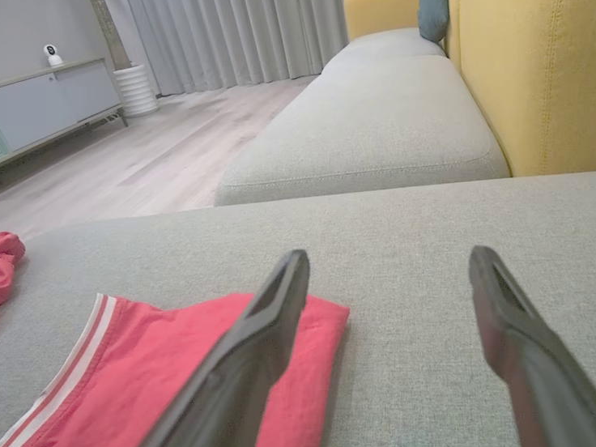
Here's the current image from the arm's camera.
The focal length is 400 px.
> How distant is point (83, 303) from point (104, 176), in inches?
approximately 77.7 in
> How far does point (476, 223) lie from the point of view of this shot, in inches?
approximately 15.1 in
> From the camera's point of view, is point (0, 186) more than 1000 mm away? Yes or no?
yes
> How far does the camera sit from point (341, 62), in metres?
approximately 1.754 m
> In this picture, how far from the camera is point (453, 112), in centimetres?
approximately 82.1 cm
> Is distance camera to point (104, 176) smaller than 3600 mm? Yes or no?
yes
